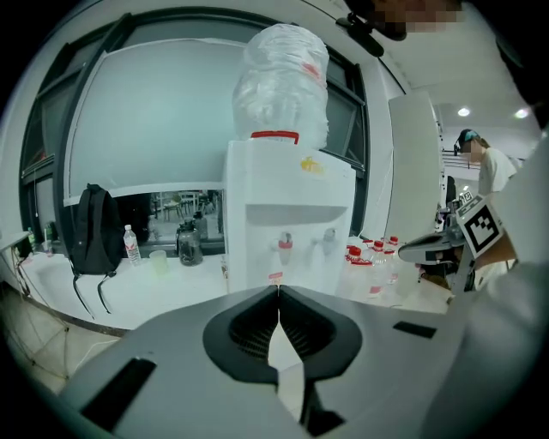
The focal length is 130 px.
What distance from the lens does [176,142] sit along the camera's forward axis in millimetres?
579

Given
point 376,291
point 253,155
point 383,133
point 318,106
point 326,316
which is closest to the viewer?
point 326,316

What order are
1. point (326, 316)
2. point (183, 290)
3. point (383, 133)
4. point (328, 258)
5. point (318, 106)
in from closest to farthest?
point (326, 316), point (318, 106), point (328, 258), point (183, 290), point (383, 133)

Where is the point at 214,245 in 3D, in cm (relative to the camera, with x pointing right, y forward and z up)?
(-37.8, 74.5, -15.5)

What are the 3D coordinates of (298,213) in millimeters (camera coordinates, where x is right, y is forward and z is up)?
(46, 274, 16)

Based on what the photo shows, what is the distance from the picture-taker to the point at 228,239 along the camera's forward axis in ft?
0.636

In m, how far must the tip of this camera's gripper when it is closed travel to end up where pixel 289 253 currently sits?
0.116

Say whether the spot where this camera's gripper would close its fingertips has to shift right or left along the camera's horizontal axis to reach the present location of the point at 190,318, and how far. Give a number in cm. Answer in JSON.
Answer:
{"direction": "left", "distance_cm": 5.4}

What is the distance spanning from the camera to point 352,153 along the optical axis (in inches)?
47.53

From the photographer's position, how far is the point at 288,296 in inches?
3.53

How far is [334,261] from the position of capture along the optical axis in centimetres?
33.2

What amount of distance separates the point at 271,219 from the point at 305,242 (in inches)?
4.24

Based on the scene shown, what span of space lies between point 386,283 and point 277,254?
893 mm

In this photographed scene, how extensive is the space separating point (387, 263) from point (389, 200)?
662 millimetres

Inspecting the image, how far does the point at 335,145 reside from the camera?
1.126 m

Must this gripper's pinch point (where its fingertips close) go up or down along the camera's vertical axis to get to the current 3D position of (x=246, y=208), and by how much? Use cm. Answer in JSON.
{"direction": "up", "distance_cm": 7.1}

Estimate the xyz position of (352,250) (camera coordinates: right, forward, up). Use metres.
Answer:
(0.393, 0.600, -0.156)

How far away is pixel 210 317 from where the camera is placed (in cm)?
5.6

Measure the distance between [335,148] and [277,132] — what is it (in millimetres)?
1205

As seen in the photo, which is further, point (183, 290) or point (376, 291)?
point (376, 291)

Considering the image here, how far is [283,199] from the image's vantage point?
0.693ft

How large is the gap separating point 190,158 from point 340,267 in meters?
0.905

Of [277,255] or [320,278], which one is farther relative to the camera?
[320,278]

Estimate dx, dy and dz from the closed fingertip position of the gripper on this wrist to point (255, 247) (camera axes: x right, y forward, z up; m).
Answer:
(-0.049, 0.137, 0.001)

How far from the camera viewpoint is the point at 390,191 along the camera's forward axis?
97.3 centimetres

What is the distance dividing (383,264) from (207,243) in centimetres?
116.8

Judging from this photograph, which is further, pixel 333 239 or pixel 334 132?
pixel 334 132
